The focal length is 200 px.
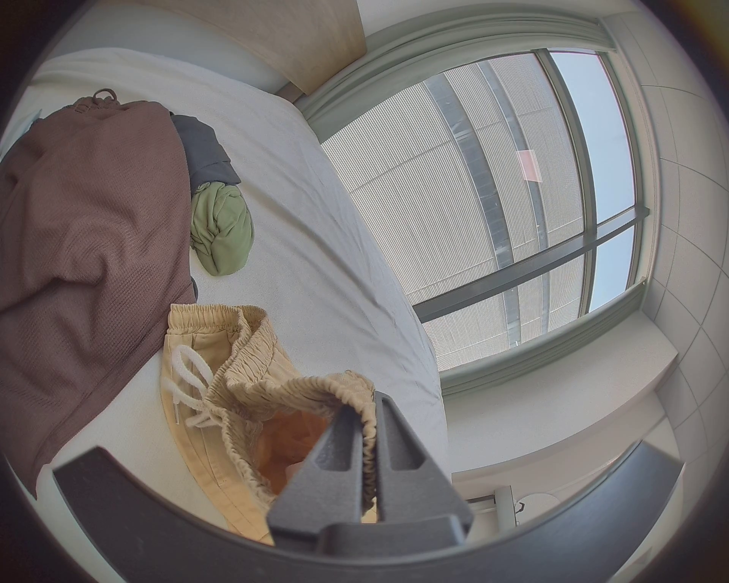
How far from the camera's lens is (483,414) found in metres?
1.559

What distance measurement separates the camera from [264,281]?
287mm

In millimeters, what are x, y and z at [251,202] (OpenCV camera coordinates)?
(-203, -162, 307)

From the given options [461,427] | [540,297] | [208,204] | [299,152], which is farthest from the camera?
[461,427]

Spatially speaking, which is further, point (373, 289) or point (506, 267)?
point (506, 267)

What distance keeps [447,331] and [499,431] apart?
1139 millimetres

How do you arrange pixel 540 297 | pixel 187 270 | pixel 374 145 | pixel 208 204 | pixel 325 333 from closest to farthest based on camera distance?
pixel 187 270
pixel 208 204
pixel 325 333
pixel 374 145
pixel 540 297

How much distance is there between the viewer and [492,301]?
53.80 inches

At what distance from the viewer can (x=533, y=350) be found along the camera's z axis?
141.3 centimetres

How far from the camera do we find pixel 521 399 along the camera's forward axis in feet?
4.732

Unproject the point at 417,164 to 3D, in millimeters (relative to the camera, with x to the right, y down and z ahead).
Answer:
(318, -754, 1017)

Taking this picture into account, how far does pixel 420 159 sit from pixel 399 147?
0.142 metres

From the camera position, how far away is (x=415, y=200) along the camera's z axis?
3.753 ft

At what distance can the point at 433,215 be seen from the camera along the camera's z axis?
1.179 meters

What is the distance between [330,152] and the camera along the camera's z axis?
101.2 cm

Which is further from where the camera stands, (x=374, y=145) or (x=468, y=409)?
(x=468, y=409)

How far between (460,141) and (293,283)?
125.2 cm

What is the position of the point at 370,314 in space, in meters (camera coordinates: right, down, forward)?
(0.020, 0.070, 0.612)

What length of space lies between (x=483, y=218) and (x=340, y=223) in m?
1.020

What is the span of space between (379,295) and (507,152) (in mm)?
1217

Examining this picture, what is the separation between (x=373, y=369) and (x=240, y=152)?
588mm

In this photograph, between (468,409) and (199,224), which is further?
(468,409)

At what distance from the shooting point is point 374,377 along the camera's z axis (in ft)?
1.559
